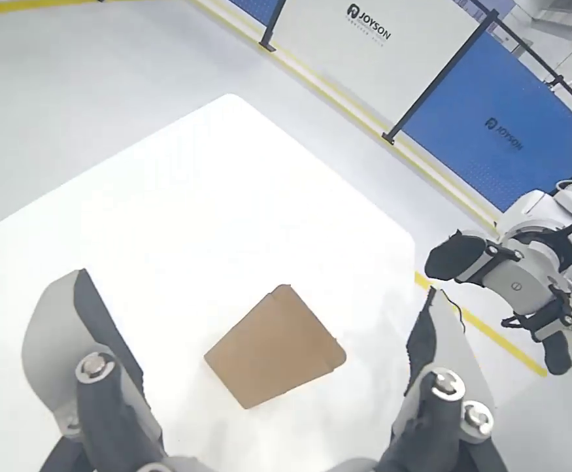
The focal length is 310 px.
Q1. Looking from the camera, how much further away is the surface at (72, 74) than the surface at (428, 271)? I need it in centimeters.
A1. roughly 117.7 cm

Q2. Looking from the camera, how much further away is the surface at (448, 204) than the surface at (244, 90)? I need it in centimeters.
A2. roughly 64.1 cm

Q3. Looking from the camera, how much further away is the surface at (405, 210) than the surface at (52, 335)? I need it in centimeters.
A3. roughly 231.8 cm

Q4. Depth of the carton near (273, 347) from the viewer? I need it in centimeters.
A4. roughly 26.9 cm

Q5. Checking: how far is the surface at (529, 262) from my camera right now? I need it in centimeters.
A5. roughly 30.6 cm

